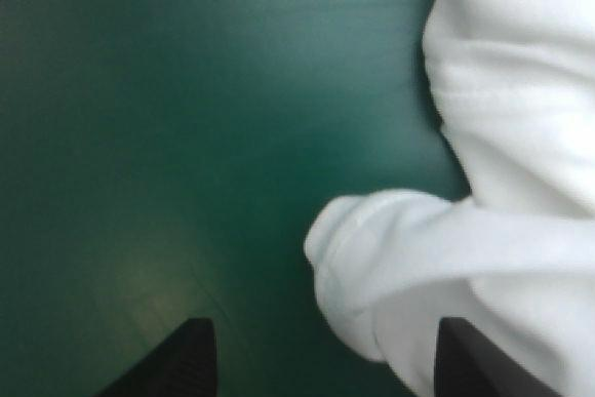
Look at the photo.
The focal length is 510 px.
### In the wrist-mounted camera's picture, how far above or below the tool's aim does the cloth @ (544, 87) appear? Measure in centimetres.
Up 5.8 cm.

### would 1 cm of forward travel leave the gripper short of the cloth
Write 1 for yes and 0 for no.
1

### What's the sideways correction so the jaws line up with the cloth? Measure in centimetres.
Right 5.4 cm.

